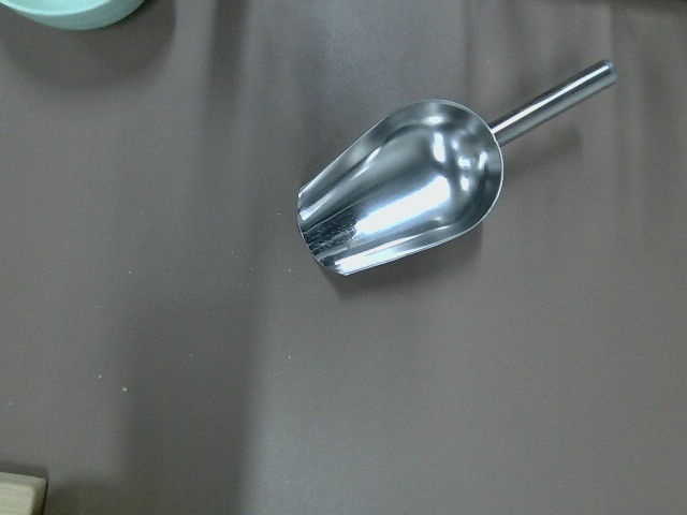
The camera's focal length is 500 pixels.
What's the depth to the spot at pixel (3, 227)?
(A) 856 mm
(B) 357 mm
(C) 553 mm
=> B
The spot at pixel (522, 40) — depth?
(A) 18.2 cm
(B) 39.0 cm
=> B
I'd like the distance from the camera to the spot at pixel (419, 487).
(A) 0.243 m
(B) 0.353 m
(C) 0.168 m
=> B
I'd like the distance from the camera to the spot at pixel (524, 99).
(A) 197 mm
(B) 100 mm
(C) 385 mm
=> C
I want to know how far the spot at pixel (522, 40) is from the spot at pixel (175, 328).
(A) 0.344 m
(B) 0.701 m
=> A
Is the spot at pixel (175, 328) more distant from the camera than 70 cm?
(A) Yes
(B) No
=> B
